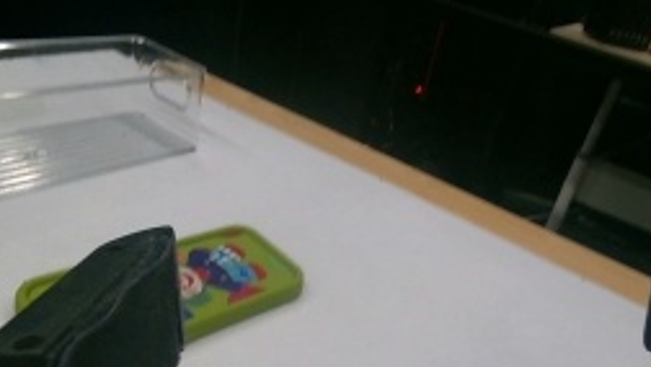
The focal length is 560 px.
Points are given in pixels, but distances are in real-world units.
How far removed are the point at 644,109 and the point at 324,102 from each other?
38.34 inches

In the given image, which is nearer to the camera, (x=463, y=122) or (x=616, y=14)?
(x=616, y=14)

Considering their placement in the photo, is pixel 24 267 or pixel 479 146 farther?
pixel 479 146

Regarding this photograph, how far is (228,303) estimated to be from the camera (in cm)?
31.9

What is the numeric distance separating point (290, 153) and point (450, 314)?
9.55 inches

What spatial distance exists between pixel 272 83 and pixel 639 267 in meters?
1.333

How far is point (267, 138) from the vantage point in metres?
0.567

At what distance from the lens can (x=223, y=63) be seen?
5.408 feet

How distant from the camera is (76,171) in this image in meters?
0.437

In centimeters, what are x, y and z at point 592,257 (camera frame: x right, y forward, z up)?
(25.2, 50.9, -6.9)

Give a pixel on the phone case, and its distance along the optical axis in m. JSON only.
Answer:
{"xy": [202, 277], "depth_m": 0.336}

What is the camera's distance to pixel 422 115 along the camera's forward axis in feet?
6.714

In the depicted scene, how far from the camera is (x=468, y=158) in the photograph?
6.088ft

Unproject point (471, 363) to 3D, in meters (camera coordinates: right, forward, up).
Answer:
(0.087, 0.325, -0.107)

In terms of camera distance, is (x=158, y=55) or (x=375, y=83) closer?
(x=158, y=55)

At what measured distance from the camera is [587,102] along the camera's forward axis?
158.2cm

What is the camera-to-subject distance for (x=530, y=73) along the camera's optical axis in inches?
65.74

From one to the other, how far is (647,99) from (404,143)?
2.755 ft
